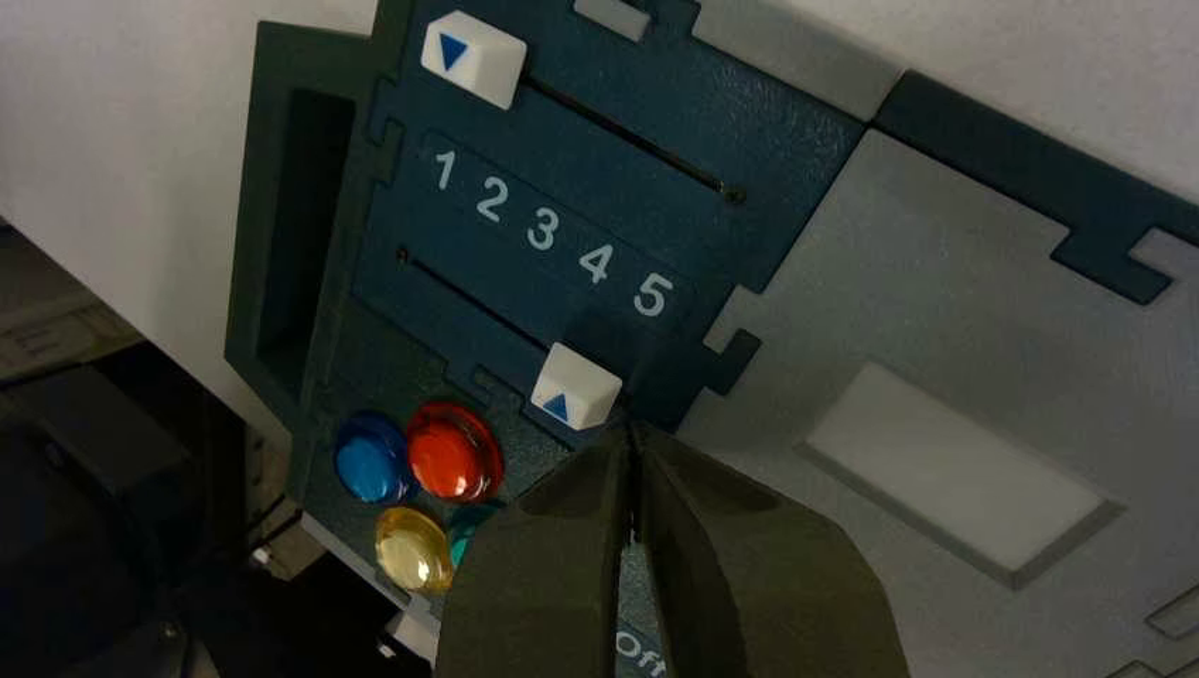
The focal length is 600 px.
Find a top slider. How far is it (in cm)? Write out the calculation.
Pixel: (472, 57)
Endpoints: (425, 31), (519, 78)
Size in the image = sqrt((519 - 425)**2 + (78 - 31)**2) = 105 px
True size ~ 2.0 cm
Depth = focal length * true size / size in the image = 600 * 2.0 / 105 = 11.4 cm
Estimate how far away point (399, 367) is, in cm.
17.8
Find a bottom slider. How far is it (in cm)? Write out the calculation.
Pixel: (576, 387)
Endpoints: (540, 370), (609, 411)
Size in the image = sqrt((609 - 540)**2 + (411 - 370)**2) = 80 px
True size ~ 1.9 cm
Depth = focal length * true size / size in the image = 600 * 1.9 / 80 = 14.2 cm
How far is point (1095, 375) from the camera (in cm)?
10.6
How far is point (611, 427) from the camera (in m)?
0.137
